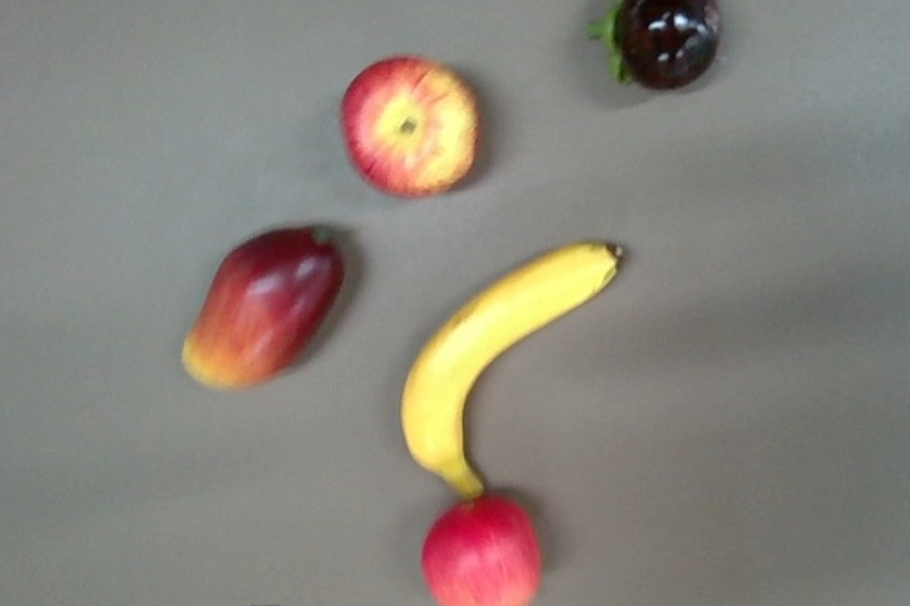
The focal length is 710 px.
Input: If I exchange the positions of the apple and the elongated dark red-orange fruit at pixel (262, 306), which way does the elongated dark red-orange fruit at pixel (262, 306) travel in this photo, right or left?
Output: Right.
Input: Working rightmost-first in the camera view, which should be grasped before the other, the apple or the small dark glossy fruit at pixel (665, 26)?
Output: The small dark glossy fruit.
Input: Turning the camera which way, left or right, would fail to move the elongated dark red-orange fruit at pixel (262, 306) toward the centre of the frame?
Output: Right.
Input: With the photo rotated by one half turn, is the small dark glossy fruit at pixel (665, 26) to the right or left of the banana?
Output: Left.
